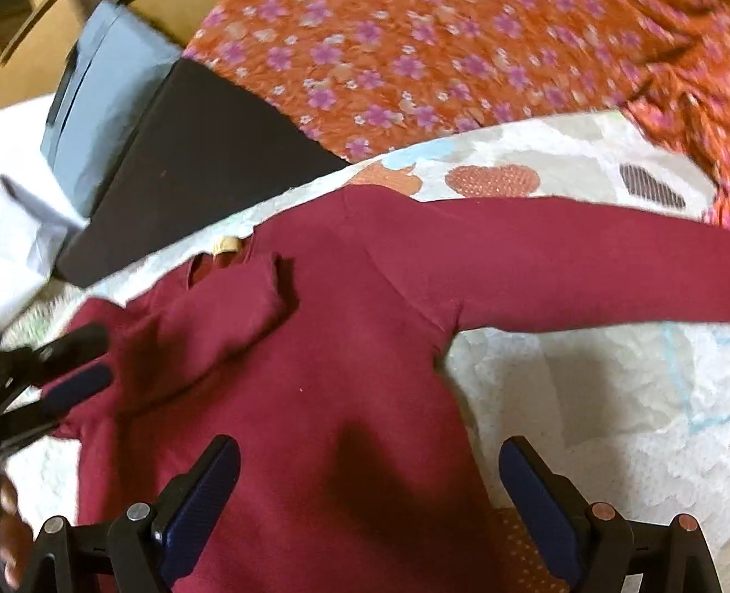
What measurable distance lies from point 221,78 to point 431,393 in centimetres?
42.0

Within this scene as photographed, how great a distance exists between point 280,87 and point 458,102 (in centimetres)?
21.7

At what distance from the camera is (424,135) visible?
408mm

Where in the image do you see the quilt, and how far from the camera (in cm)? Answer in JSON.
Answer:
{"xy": [637, 396], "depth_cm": 14.1}

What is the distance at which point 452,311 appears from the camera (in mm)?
195

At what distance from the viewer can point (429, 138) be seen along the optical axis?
0.412m

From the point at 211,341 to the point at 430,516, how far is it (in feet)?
0.613

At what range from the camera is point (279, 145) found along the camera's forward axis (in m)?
0.405

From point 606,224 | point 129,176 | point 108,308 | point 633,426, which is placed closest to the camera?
point 633,426

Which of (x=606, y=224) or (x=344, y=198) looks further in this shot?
(x=344, y=198)

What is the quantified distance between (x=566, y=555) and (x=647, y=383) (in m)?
0.149

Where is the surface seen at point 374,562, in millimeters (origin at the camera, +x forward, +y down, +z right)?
(115, 114, 5)

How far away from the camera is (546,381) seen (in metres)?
0.167

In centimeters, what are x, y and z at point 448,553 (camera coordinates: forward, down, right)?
(11.1, 10.6, 3.6)

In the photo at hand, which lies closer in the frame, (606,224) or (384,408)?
(384,408)

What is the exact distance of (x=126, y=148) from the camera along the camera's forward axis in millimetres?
393

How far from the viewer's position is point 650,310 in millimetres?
164

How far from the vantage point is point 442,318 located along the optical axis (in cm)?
19.4
